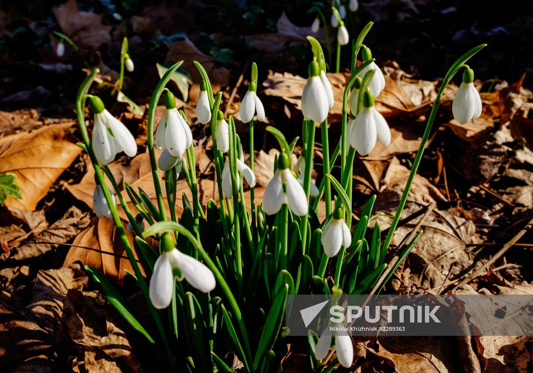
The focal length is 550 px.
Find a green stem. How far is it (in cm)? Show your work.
Location: (425, 140)
Endpoints: (382, 249), (477, 46)
Size in pixels = √((477 − 382)² + (249 − 46)²) = 224 px
Physical size ≈ 9.7 cm
Depth = focal length × physical size / size in pixels = 550 × 9.7 / 224 = 23.8 cm
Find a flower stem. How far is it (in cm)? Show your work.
Location: (307, 177)
Endpoints: (303, 252), (310, 120)
Size in pixels = √((310 − 303)² + (252 − 120)²) = 132 px
Physical size ≈ 5.5 cm
Depth = focal length × physical size / size in pixels = 550 × 5.5 / 132 = 22.9 cm
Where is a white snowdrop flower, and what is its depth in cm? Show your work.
Location: (177, 271)
Endpoints: (150, 284), (203, 263)
Size in pixels = √((203 − 150)² + (284 − 263)²) = 57 px
Physical size ≈ 1.9 cm
Depth = focal length × physical size / size in pixels = 550 × 1.9 / 57 = 18.3 cm
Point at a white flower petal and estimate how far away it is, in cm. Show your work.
Location: (161, 282)
Endpoints: (159, 309), (164, 252)
Size in pixels = √((164 − 159)² + (309 − 252)²) = 57 px
Physical size ≈ 1.9 cm
Depth = focal length × physical size / size in pixels = 550 × 1.9 / 57 = 18.3 cm
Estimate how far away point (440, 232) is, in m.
0.352
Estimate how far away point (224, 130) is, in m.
0.239
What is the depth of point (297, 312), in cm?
26.1
